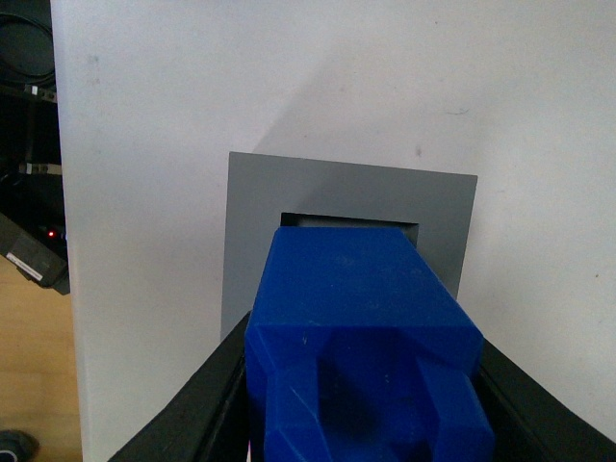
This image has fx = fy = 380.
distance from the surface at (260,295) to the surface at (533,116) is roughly 213 mm
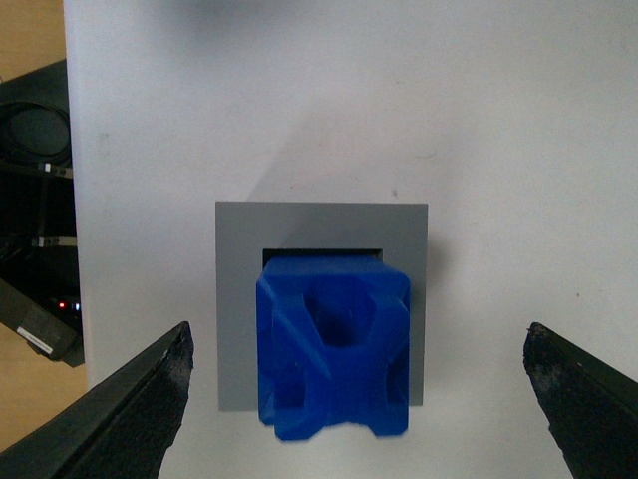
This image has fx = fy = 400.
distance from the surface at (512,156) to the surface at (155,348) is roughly 248 mm
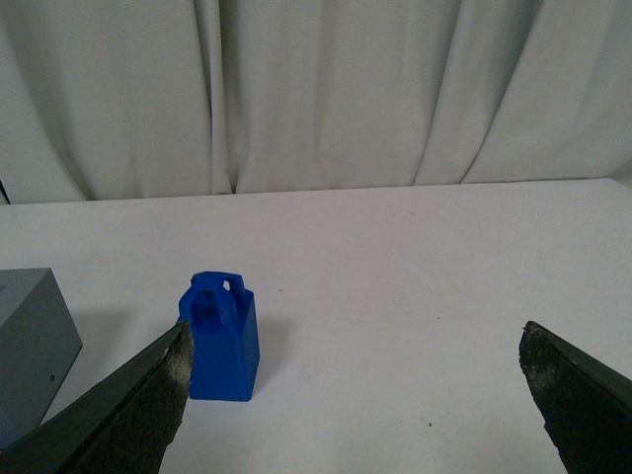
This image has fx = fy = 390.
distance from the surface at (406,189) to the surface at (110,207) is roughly 451 mm
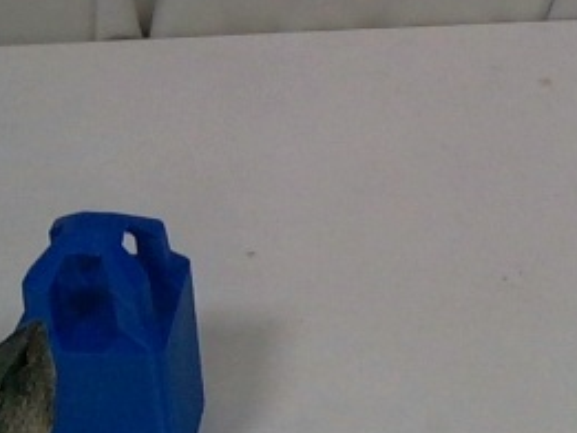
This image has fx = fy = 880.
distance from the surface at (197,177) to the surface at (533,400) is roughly 211 mm
